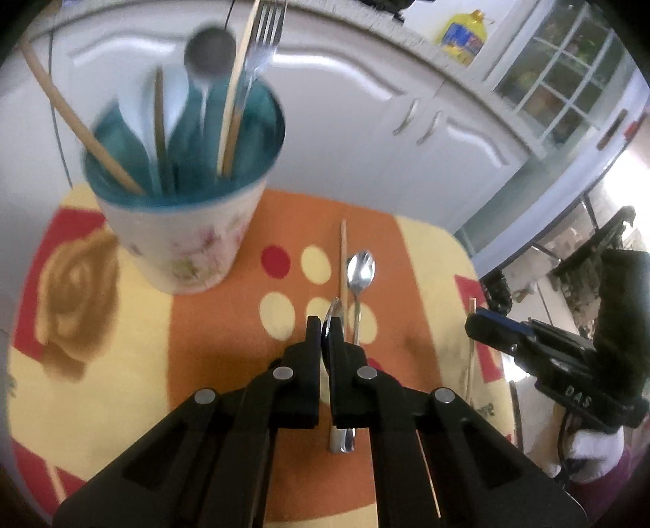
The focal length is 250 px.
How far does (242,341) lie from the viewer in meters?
0.182

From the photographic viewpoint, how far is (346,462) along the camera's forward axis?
154 millimetres

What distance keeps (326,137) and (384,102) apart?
153mm

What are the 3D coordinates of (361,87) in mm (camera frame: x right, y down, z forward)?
(81, -357, 403)

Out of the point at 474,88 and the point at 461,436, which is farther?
the point at 474,88

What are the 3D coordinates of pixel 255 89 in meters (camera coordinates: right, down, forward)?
(-0.044, -0.118, 0.133)

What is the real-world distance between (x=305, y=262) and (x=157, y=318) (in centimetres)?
14.7

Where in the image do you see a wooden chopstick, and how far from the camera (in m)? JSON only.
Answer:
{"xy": [342, 260], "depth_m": 0.259}

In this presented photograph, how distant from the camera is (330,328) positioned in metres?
0.110

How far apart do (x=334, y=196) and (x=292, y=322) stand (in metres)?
0.523

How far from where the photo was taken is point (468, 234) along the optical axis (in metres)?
0.877

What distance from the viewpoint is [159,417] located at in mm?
125

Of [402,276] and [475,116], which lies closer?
[402,276]

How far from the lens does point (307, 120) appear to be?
463 millimetres

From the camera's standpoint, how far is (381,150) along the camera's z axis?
1.786 feet

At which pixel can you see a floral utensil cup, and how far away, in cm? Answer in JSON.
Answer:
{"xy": [182, 228], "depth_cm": 10.3}

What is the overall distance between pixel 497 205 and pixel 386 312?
0.823 m

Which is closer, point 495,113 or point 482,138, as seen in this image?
point 495,113

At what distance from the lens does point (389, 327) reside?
0.240 m
